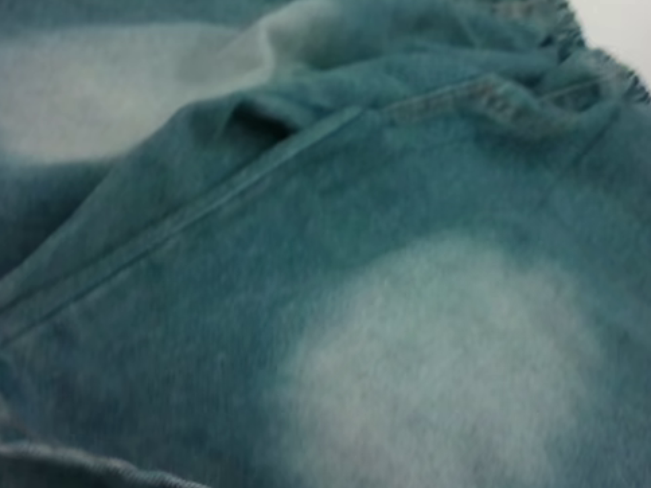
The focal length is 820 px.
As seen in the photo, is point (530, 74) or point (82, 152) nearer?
point (82, 152)

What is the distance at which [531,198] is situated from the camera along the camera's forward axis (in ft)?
1.241

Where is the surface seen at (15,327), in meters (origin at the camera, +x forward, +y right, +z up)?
(0.217, -0.082, -0.022)

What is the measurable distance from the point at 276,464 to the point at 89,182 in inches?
4.33

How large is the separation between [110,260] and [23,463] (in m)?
0.066

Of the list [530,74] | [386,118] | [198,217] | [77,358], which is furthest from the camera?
[530,74]

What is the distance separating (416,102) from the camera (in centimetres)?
37.0

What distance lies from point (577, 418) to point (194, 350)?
145mm

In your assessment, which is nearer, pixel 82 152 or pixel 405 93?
pixel 82 152

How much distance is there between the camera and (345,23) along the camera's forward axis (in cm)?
37.9

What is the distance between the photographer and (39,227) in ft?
0.828

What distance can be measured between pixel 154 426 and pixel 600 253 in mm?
230

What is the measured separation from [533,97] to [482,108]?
2.8 centimetres

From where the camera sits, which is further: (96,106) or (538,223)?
(538,223)

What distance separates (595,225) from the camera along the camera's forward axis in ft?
1.257

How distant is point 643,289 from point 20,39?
0.924 feet

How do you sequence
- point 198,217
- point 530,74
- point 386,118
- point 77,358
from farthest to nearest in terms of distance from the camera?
point 530,74 → point 386,118 → point 198,217 → point 77,358

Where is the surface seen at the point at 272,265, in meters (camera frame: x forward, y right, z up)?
(0.284, -0.018, -0.007)

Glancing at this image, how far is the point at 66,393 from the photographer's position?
216mm

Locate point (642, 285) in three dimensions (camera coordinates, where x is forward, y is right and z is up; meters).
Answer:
(0.368, 0.140, -0.018)

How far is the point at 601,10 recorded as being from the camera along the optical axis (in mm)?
614

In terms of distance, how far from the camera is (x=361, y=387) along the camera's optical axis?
0.264 metres

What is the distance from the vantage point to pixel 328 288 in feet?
0.940
